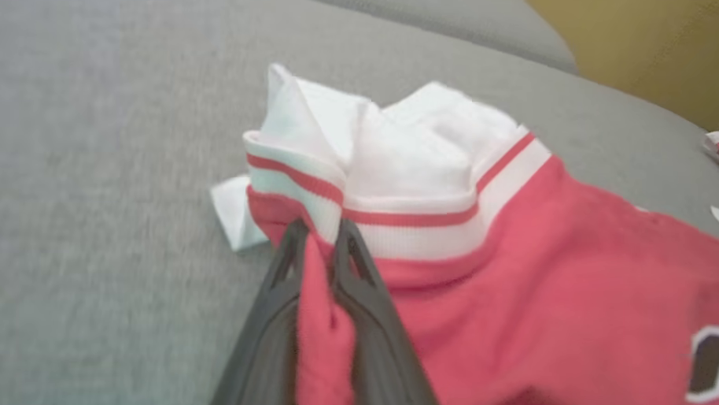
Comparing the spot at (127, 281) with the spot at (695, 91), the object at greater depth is the spot at (695, 91).
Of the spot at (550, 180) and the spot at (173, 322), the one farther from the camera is the spot at (550, 180).
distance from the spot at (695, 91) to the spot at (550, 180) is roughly 72.5 cm
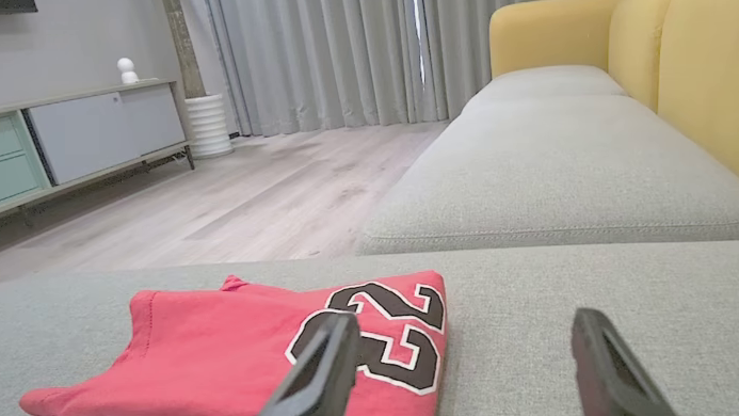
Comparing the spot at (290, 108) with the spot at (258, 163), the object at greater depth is the spot at (290, 108).
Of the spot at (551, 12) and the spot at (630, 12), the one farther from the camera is the spot at (551, 12).
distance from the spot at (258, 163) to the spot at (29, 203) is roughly 113.1 cm
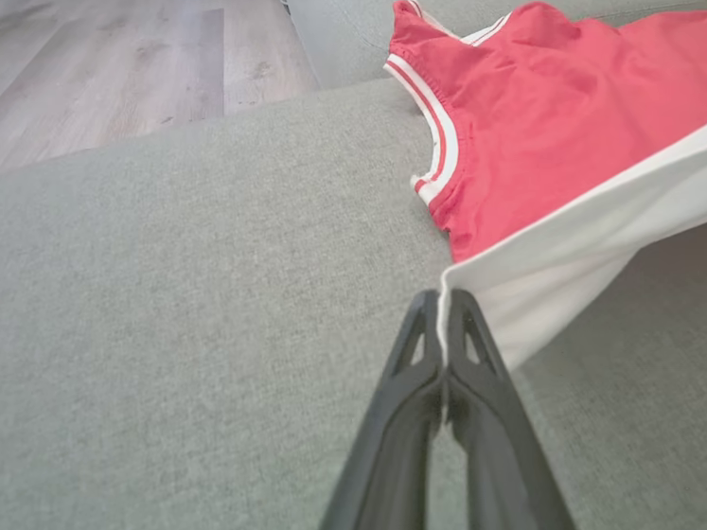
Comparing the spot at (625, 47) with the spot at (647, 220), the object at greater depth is the spot at (625, 47).
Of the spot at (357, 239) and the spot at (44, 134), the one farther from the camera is the spot at (44, 134).
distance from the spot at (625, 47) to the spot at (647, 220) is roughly 26.4 cm
